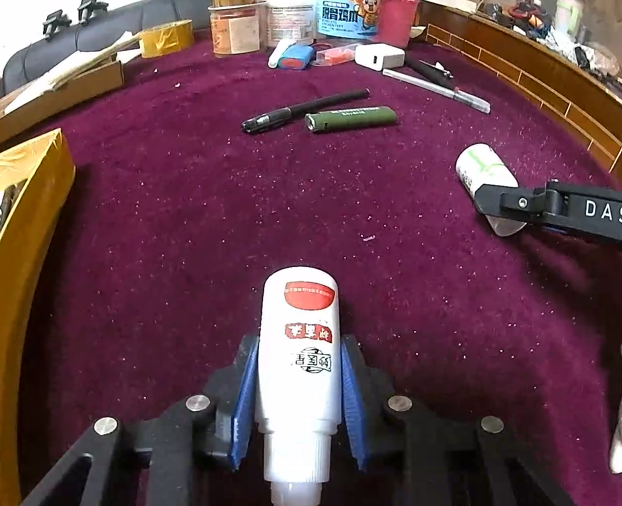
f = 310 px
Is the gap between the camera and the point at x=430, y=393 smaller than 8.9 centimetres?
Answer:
Nope.
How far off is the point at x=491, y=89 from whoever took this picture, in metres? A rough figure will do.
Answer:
0.34
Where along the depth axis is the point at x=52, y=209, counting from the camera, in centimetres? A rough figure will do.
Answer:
16
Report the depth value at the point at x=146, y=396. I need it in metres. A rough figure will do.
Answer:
0.11
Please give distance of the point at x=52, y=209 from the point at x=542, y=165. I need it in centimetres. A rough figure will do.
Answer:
43
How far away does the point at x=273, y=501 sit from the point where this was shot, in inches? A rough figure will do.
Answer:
3
